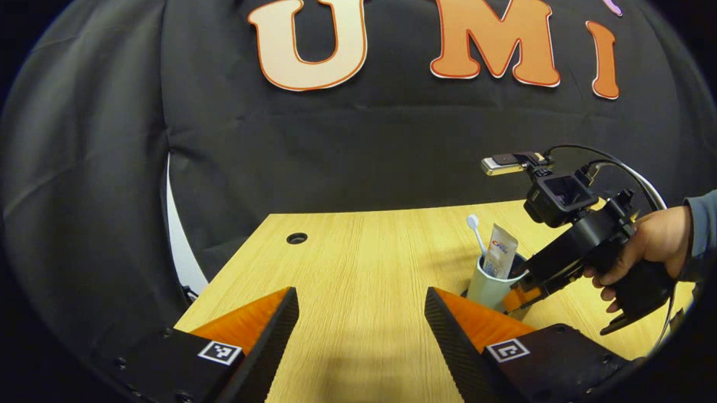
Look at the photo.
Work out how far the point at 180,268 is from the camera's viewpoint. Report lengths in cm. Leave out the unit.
64.7

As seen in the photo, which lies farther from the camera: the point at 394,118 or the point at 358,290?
point at 394,118

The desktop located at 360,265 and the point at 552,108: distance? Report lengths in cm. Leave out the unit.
69.7

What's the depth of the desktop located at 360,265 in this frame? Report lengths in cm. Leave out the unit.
50.9

